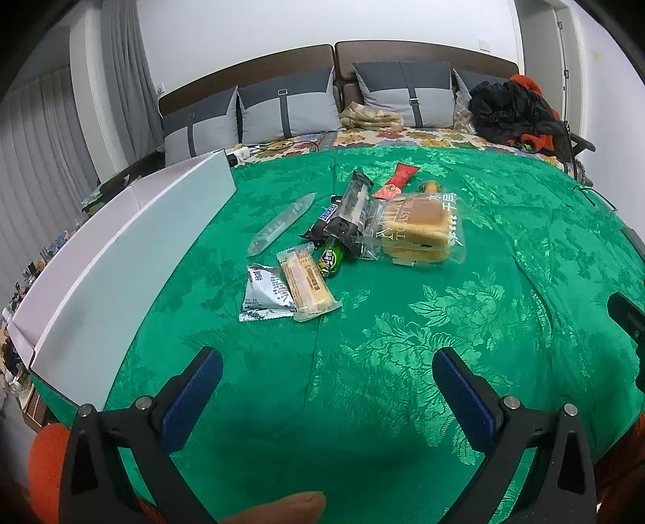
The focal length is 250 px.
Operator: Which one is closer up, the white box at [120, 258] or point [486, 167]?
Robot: white box at [120, 258]
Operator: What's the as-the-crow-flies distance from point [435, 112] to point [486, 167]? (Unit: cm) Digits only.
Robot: 91.2
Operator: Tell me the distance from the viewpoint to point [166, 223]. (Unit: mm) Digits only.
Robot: 281
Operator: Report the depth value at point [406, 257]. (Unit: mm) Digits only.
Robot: 239
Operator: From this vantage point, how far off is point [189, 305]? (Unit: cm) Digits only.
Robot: 24.9
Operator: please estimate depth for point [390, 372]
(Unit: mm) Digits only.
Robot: 167
